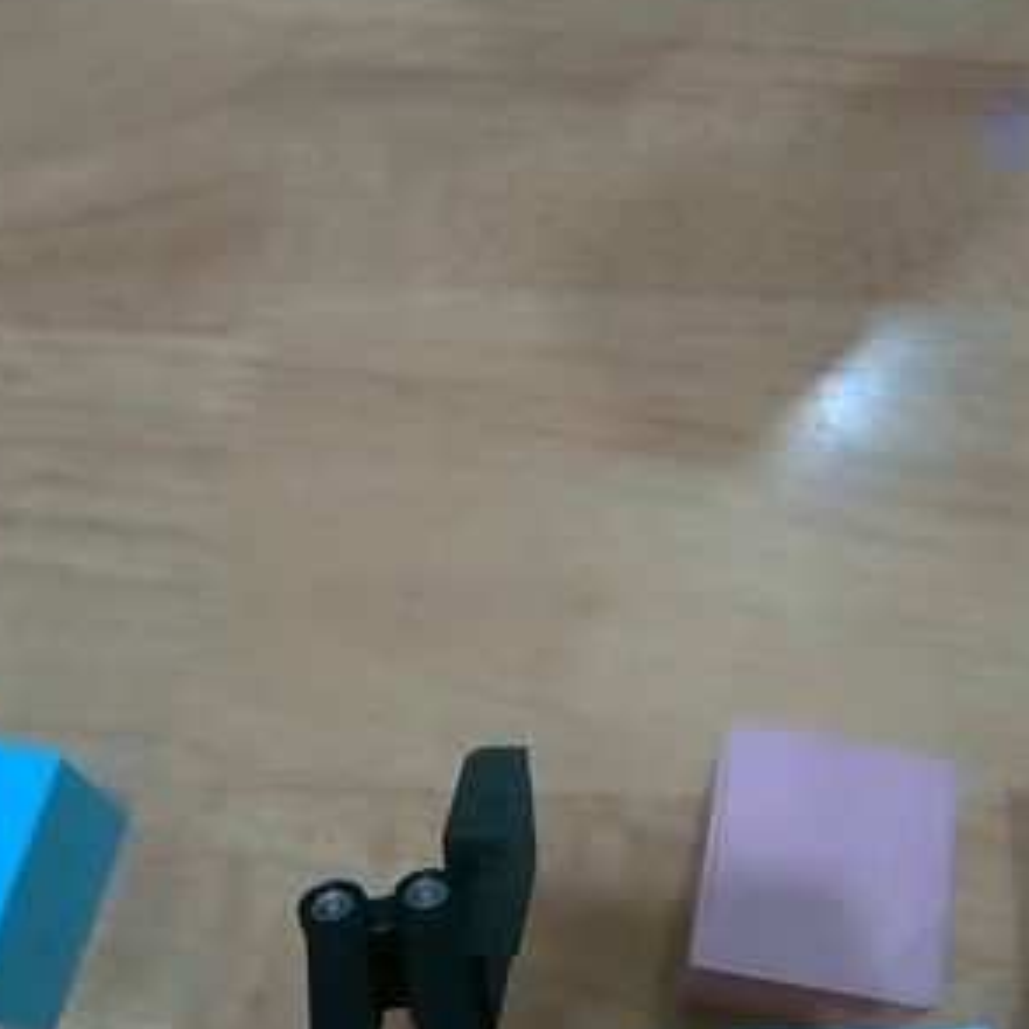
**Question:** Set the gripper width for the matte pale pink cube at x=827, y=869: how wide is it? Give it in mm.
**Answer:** 30 millimeters.

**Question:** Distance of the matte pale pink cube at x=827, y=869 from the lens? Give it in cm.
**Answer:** 16.6 centimeters.

